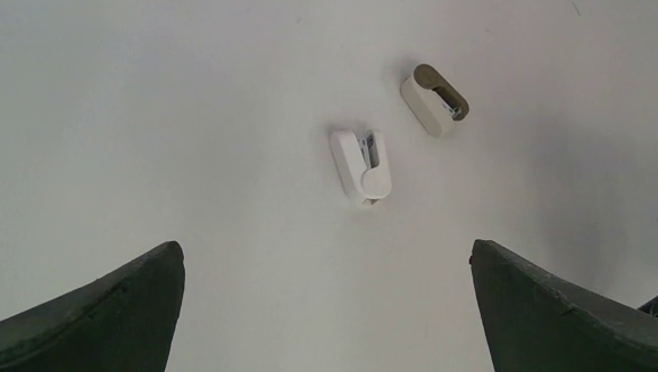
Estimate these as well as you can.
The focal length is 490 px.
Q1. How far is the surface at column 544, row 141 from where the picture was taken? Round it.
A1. 51 cm

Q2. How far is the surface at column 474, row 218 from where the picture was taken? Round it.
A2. 45 cm

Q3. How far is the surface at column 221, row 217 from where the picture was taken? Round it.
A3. 37 cm

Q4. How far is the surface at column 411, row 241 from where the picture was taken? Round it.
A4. 42 cm

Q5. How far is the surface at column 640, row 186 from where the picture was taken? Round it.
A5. 54 cm

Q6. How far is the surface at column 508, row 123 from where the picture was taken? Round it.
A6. 50 cm

